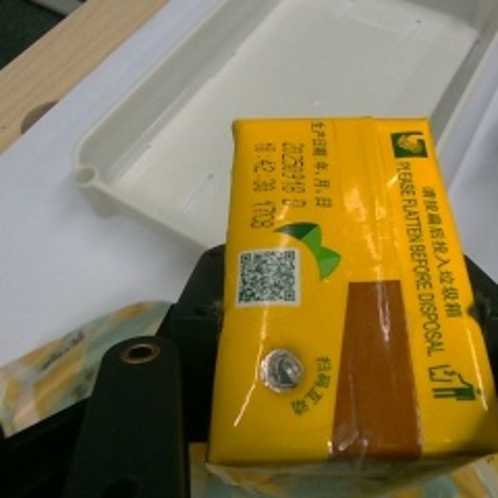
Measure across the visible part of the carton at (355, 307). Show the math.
True size ≈ 4.1 cm
Endpoints: (225, 307), (472, 307)
Apparent size = 472 − 225 = 247 px
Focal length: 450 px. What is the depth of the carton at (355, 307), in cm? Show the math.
Depth = focal length × true size ÷ apparent size = 450 × 4.1 ÷ 247 = 7.5 cm
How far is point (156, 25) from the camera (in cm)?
40.2
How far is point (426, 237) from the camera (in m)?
0.080
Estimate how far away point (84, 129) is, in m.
0.346
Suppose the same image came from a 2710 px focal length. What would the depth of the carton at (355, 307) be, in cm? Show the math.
Depth = focal length × true size ÷ apparent size = 2710 × 4.1 ÷ 247 = 45.0 cm
